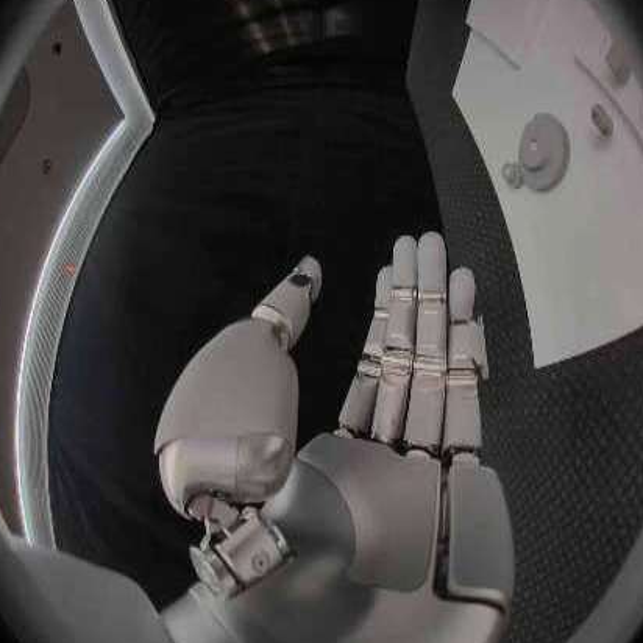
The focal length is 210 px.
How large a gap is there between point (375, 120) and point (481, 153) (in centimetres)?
98.2

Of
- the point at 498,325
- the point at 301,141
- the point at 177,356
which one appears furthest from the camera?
the point at 301,141

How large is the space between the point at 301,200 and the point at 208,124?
962mm

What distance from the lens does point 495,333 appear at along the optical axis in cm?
20.1

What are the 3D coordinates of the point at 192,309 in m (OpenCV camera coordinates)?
(-0.487, -0.034, 0.720)

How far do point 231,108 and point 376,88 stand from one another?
37.39 inches

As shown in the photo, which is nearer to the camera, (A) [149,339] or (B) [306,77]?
(A) [149,339]

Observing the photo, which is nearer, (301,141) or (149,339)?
(149,339)

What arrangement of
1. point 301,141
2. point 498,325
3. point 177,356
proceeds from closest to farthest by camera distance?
point 498,325
point 177,356
point 301,141

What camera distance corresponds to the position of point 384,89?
0.991 metres

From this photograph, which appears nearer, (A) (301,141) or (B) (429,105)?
(B) (429,105)

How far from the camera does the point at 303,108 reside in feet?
3.203

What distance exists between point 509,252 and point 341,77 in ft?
4.832

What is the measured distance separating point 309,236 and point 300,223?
6.1cm

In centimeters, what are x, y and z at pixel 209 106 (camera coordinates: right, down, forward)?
(-81.6, -122.9, 110.4)

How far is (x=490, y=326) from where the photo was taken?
21.0 centimetres

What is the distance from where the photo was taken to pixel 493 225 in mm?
196

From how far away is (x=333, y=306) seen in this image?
2.299ft

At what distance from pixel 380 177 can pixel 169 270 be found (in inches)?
38.12

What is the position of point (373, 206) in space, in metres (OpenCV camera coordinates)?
(0.206, -0.365, 0.781)

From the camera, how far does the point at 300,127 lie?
937 mm

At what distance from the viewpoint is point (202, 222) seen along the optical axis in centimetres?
82.7

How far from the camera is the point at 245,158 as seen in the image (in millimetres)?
918
